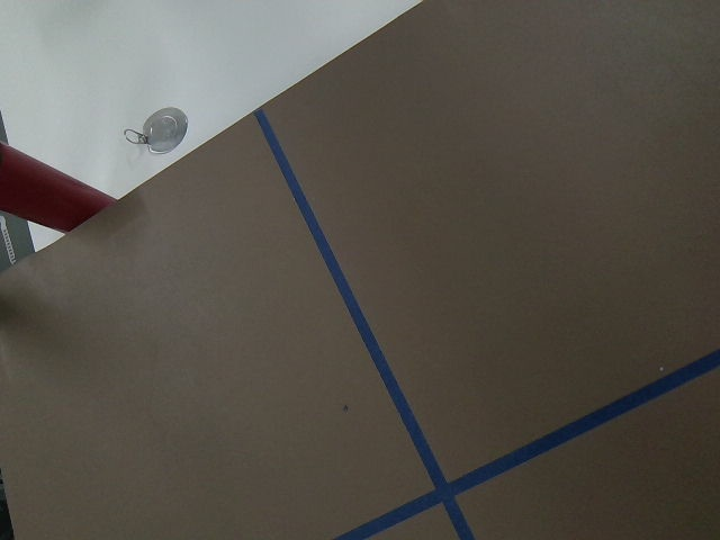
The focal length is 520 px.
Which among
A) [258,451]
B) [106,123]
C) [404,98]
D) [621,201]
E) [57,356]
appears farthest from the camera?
[106,123]

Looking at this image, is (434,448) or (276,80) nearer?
(434,448)

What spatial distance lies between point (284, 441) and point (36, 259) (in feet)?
1.179

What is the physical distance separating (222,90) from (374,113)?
269 millimetres

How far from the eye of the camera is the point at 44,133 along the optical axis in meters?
0.755

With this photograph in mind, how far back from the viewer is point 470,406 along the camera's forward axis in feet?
1.338

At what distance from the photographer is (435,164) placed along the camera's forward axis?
18.16 inches

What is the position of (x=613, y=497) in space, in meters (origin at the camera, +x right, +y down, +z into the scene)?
(0.178, 0.159, 0.366)

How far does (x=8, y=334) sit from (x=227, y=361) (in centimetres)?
27.5

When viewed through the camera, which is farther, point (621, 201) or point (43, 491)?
point (43, 491)

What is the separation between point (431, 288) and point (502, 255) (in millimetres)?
63

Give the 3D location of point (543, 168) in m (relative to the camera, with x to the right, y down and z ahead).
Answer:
(0.152, -0.086, 0.432)

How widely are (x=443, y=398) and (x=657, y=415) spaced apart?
15.1cm

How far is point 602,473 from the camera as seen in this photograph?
371 millimetres

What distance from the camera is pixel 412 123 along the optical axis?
0.477m

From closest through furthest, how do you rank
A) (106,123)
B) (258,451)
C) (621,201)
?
1. (621,201)
2. (258,451)
3. (106,123)

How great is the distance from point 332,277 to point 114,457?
271 mm

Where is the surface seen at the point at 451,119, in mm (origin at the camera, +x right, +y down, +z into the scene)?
(82, -136, 466)

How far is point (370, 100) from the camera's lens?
1.625ft

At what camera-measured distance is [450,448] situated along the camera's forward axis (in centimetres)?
40.5

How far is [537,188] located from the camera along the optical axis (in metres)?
0.430

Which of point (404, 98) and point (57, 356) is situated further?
point (57, 356)

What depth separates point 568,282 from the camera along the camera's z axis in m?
0.406
